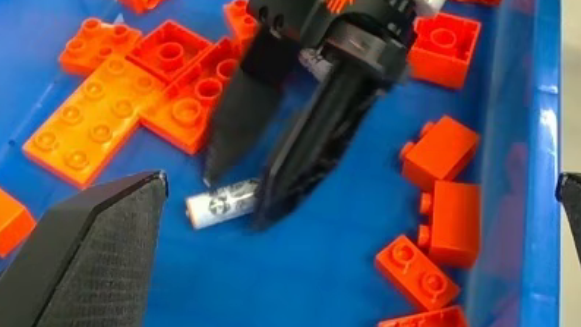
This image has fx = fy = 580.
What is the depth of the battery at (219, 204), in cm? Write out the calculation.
Actual span: about 2.8 cm
Endpoints: (187, 215), (255, 194)
Span in the image = sqrt((255 - 187)^2 + (215 - 194)^2) = 71 px
Distance from the camera = focal length * actual span / span in the image = 580 * 2.8 / 71 = 22.9 cm
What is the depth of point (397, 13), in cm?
20.0
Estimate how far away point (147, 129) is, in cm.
25.5
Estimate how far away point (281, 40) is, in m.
0.225
